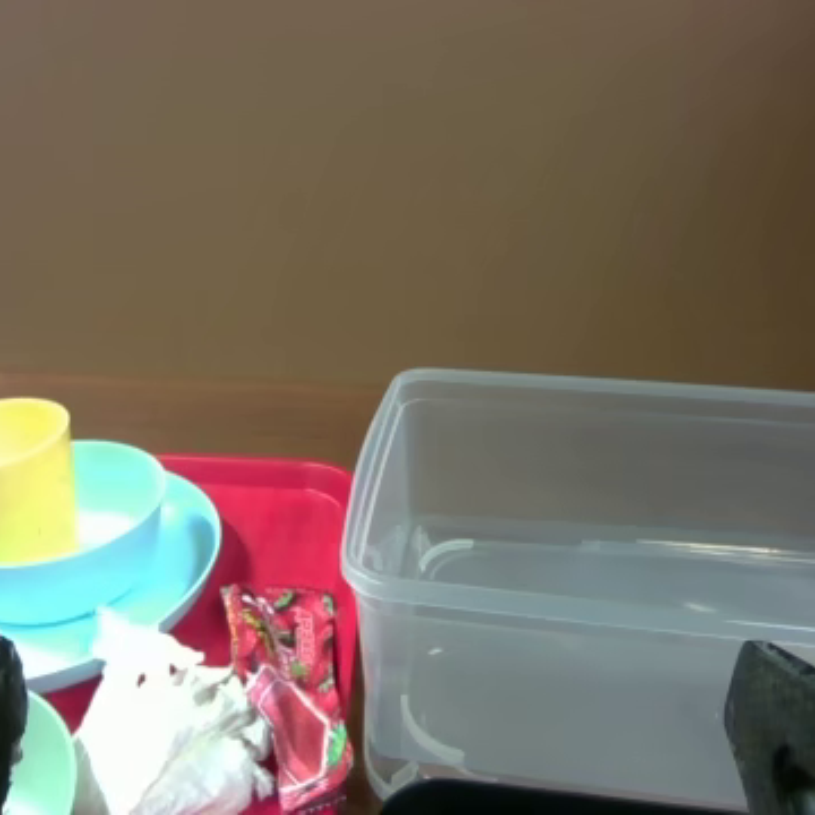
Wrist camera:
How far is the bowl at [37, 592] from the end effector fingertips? Around 28.3 cm
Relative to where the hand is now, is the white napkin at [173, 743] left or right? Left
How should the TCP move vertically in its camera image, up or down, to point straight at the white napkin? Down
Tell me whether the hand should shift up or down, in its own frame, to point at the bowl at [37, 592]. Down
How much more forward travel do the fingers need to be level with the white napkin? Around 12.2 cm
